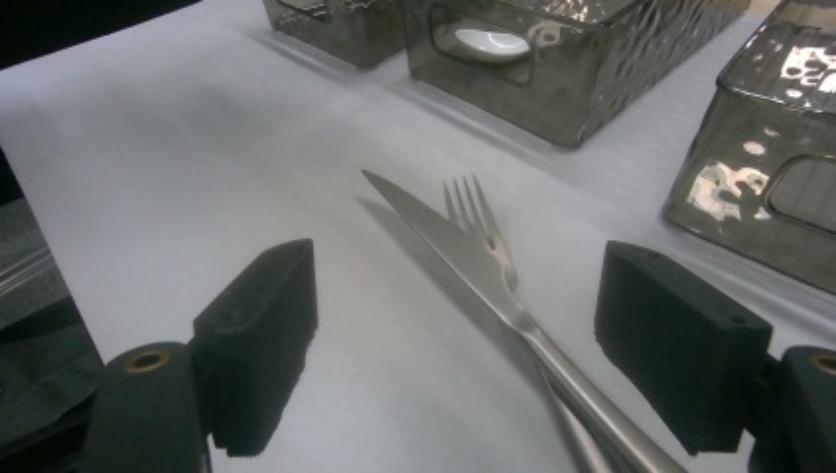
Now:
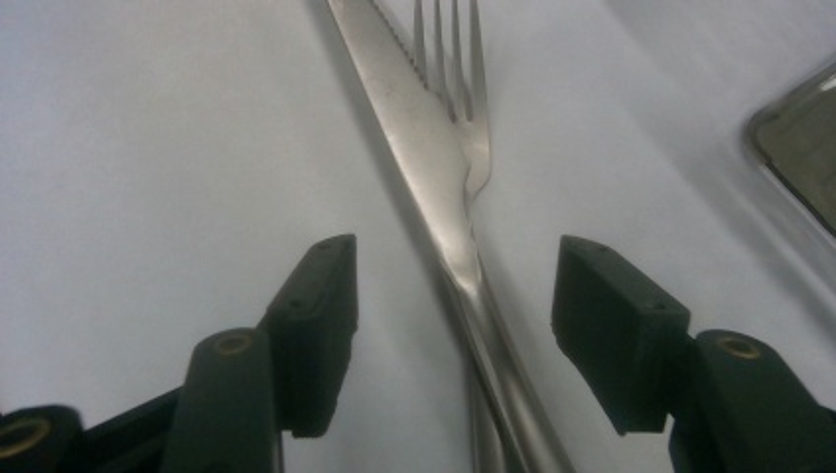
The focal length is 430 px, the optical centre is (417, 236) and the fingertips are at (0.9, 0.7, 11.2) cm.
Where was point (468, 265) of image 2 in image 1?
[526, 324]
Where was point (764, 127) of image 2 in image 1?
[670, 212]
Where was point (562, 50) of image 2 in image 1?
[535, 202]
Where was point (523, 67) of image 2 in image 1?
[516, 215]
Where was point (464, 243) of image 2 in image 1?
[518, 311]
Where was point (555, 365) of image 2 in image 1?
[602, 376]
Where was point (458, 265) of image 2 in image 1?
[519, 324]
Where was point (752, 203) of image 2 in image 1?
[689, 254]
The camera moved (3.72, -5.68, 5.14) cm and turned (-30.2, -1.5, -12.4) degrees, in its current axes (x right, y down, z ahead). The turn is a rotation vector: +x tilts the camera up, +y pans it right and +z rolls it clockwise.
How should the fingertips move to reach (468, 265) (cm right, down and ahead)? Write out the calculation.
In image 1: (526, 324)
Lens distortion: small
Without the rotation = (526, 324) rotated by (30.2, 1.5, 12.4) degrees = (544, 117)
Shift in y = 117 - 265 = -148 px
Pixels from centre = 117 - 236 = -119 px
Depth = (focal length · move down - pixels from centre · move ahead) / shift = (430 · (-5.68) - (-119) · 5.14) / (-148) = (-2442.4 - (-611.66)) / (-148) = -1830.74 / (-148) = 12.4 cm
Right of the camera = (x - centre x) · depth / focal length = (468 - 417) · 12.4 / 430 = 1.5 cm
Down from the camera = (y - centre y) · depth / focal length = (265 - 236) · 12.4 / 430 = 0.8 cm
From the fingertips = (right, down, depth) - fingertips = (1.5, 0.8, 12.4) - (0.9, 0.7, 11.2) = (0.6, 0.1, 1.2) cm
Would closing now pinch that exact spot? maybe
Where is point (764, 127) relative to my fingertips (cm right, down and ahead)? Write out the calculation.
In image 1: (670, 212)
Lens distortion: small
Without the rotation = (670, 212) rotated by (30.2, 1.5, 12.4) degrees = (752, 25)
Shift in y = 25 - 127 = -102 px
Pixels from centre = 25 - 236 = -211 px
Depth = (focal length · move down - pixels from centre · move ahead) / shift = (430 · (-5.68) - (-211) · 5.14) / (-102) = (-2442.4 - (-1084.54)) / (-102) = -1357.86 / (-102) = 13.3 cm
Right of the camera = (x - centre x) · depth / focal length = (764 - 417) · 13.3 / 430 = 10.7 cm
Down from the camera = (y - centre y) · depth / focal length = (127 - 236) · 13.3 / 430 = -3.4 cm
From the fingertips = (right, down, depth) - fingertips = (10.7, -3.4, 13.3) - (0.9, 0.7, 11.2) = (9.8, -4.1, 2.1) cm
Would closing now pinch that exact spot? no
